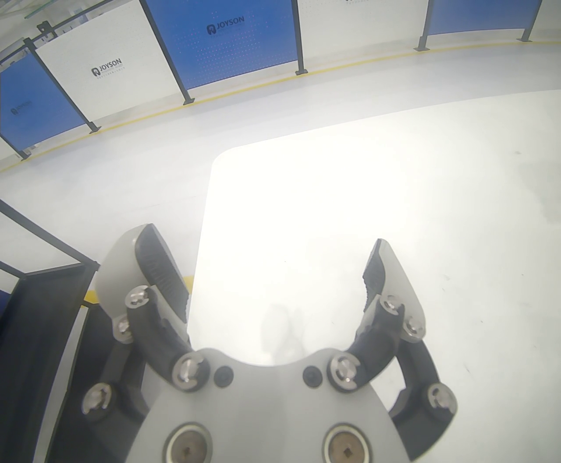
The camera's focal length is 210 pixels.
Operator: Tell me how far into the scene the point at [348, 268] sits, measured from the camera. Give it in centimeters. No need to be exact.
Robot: 26 cm
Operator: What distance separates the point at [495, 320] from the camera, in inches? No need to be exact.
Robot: 8 in
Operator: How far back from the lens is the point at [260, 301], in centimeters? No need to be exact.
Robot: 26 cm
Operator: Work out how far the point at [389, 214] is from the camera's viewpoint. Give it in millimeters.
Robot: 290 mm
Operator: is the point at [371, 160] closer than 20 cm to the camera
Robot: No
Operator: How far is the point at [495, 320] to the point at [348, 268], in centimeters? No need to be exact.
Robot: 15 cm
